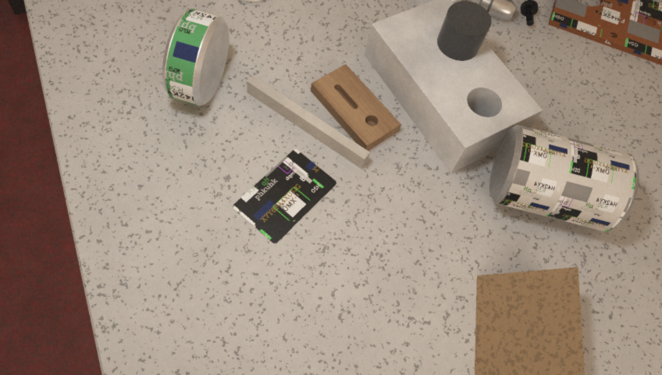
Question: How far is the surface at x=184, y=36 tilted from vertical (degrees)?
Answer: 75

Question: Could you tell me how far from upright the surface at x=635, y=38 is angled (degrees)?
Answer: 90

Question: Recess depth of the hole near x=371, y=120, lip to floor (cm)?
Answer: 1.1

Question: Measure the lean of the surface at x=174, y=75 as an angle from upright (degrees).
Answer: 26

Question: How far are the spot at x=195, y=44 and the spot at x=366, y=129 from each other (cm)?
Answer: 17.7

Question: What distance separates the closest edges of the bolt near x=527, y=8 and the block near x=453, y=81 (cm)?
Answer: 9.3

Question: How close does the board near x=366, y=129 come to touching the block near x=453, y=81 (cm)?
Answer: 2.0

